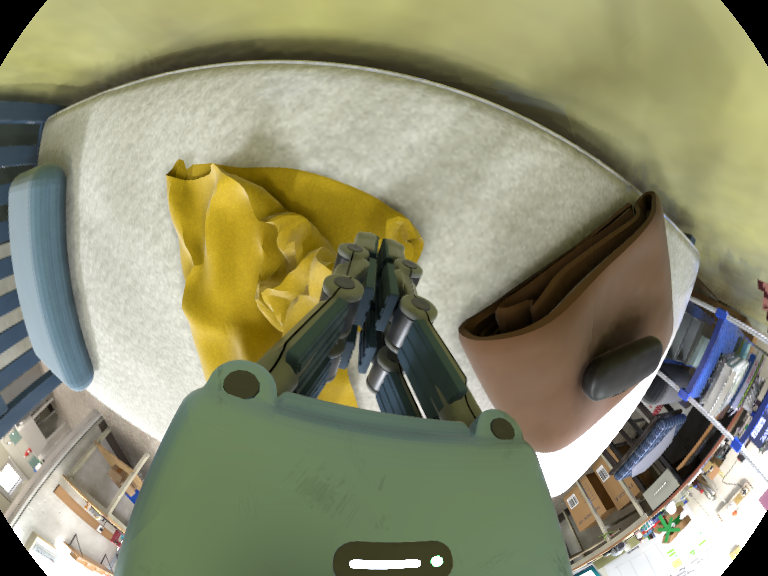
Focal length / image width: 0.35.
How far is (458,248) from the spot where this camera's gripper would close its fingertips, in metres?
0.193

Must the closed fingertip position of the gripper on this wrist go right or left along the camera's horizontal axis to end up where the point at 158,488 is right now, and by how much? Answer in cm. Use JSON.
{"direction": "left", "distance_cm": 2.5}

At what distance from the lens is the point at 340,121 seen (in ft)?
0.866

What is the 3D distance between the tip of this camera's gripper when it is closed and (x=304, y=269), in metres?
0.104

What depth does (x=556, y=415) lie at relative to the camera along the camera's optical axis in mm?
282

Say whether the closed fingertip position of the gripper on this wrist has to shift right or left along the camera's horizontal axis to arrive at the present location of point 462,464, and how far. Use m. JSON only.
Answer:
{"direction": "right", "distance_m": 0.024}

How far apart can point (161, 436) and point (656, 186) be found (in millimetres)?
1366

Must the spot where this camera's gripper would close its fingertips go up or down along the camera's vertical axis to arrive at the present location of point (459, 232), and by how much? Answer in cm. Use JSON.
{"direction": "up", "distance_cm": 6.4}

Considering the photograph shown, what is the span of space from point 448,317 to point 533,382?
0.449ft

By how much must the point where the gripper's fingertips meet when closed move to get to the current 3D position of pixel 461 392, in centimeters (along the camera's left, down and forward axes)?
(-3.0, 3.0, -8.1)

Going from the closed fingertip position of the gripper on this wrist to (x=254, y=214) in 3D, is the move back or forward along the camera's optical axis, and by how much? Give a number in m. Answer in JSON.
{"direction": "forward", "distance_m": 0.112}

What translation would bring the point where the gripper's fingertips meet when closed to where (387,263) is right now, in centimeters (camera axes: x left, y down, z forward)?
(-1.0, -1.0, -2.5)

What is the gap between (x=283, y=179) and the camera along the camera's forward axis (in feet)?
0.921

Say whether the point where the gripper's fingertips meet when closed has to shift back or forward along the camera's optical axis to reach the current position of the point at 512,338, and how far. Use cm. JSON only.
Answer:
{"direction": "forward", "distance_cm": 10.3}

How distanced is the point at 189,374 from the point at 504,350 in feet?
1.651

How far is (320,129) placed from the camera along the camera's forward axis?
0.267m

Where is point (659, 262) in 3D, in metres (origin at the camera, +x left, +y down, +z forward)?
(-0.383, -0.035, 0.228)

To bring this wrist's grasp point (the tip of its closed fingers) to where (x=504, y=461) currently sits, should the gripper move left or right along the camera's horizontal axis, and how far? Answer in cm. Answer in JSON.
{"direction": "right", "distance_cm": 3.5}

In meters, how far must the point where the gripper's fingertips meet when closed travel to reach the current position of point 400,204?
0.176

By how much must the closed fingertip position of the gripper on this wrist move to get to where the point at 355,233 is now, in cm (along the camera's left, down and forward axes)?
(2.4, -6.1, 15.1)
